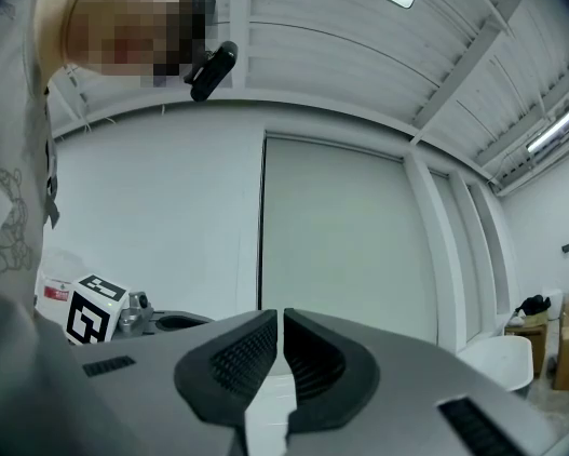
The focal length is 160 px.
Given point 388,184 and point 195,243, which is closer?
point 195,243

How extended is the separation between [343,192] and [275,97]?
0.968 metres

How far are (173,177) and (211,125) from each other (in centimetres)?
54.6

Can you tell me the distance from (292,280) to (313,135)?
4.065 ft

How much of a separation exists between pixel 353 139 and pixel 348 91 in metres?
0.477

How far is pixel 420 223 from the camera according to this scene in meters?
1.319

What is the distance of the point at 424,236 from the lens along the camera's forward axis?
4.188ft

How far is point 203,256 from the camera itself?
0.751 metres

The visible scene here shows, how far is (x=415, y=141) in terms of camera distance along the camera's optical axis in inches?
56.86

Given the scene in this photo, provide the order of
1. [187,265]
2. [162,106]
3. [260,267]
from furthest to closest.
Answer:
[162,106] → [260,267] → [187,265]

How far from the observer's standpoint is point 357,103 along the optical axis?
51.98 inches

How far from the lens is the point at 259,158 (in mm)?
1031

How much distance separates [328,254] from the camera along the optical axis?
1.027 m

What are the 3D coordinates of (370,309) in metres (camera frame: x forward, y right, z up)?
(0.945, 0.575, -0.537)

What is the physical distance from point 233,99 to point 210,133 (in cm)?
54.5

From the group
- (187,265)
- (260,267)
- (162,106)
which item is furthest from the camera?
(162,106)

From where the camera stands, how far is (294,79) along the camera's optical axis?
45.11 inches

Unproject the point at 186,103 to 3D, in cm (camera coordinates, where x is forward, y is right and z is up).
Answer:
(118.2, -92.5, 119.8)

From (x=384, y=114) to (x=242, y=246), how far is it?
192.5 cm

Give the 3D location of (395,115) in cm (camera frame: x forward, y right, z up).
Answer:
(138.3, 122.2, 123.2)

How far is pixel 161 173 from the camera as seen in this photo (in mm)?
872

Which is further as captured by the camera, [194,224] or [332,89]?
[332,89]

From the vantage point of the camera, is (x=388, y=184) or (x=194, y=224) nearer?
(x=194, y=224)
